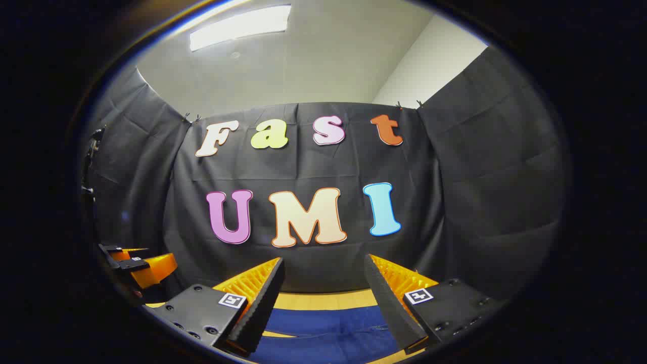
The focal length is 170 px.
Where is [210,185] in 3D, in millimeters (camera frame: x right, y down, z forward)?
(-549, -1, 635)

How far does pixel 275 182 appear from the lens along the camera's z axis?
69.0 cm

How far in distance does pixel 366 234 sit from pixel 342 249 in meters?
0.135

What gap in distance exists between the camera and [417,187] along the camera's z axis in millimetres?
779

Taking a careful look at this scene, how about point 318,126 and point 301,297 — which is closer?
point 301,297

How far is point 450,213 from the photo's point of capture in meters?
0.736

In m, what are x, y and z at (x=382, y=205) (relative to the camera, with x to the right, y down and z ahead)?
(0.279, 0.107, 0.738)

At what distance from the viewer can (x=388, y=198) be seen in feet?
2.458

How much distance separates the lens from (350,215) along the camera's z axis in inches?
27.93

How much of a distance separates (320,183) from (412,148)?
0.599 metres

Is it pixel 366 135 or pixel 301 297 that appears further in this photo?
pixel 366 135

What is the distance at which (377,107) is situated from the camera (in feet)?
2.874

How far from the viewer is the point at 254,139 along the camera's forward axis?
2.370ft

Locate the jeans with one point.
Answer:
(328, 328)

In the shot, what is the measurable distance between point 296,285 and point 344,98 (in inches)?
74.91

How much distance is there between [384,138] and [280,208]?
0.676 meters

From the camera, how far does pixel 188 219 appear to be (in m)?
0.562
